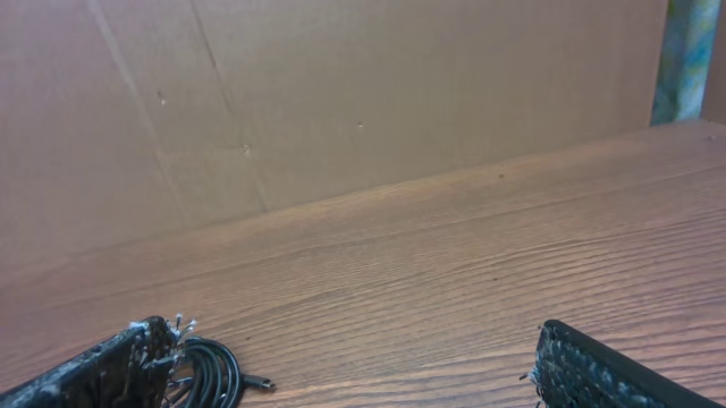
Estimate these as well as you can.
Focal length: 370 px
- Figure out whether pixel (x=380, y=367) or pixel (x=289, y=154) is nearer the camera.
- pixel (x=380, y=367)
- Give me the range from the camera to the brown cardboard wall at pixel (x=339, y=92).
- ~0.568 m
- What depth would a depth sensor at the camera report for pixel (x=289, y=346)?
- ~0.350 m
- What depth does the camera see pixel (x=79, y=73) at?
- ~0.551 m
- Please give distance of pixel (x=380, y=367) from the brown cardboard wall at pixel (x=339, y=92).
- ~0.408 m
- What distance separates pixel (x=209, y=245) from the camera?
- ~0.580 m
- dist pixel (x=79, y=73) to pixel (x=570, y=53)?
- ~0.740 m
